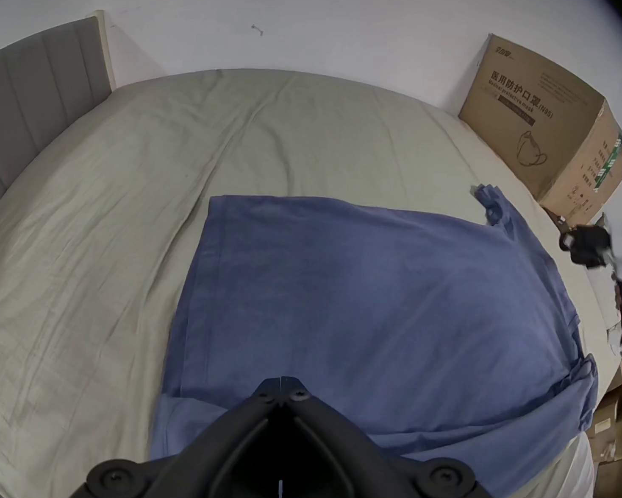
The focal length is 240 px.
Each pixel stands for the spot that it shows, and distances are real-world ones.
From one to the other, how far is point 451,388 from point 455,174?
0.42 m

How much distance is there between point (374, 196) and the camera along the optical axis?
313 mm

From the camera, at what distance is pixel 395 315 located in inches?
8.26

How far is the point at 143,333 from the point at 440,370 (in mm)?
262

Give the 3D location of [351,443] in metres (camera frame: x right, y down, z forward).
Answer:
(0.014, 0.056, 0.055)

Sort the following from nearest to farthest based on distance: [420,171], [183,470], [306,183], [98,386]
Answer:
[183,470], [98,386], [306,183], [420,171]

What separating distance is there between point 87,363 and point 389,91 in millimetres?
1125

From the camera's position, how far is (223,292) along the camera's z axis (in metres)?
0.19

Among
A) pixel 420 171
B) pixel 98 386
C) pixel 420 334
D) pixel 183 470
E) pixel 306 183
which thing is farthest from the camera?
pixel 420 171

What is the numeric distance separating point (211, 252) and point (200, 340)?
85mm

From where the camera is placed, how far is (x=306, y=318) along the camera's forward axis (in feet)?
0.62

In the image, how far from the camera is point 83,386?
110 millimetres

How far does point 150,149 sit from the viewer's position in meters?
0.31

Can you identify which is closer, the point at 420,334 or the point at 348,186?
the point at 420,334

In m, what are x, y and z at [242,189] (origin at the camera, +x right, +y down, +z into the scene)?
(-0.079, -0.072, 0.274)

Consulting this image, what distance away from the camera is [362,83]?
0.82 m

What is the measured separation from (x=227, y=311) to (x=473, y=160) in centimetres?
69.0

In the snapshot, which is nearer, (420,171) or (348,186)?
(348,186)

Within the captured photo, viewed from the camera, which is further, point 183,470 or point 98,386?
point 98,386

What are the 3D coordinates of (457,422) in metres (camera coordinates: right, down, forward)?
(0.142, 0.149, 0.156)

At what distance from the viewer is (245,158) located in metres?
0.32

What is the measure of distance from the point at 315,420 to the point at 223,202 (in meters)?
0.24

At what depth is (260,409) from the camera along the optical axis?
0.07m
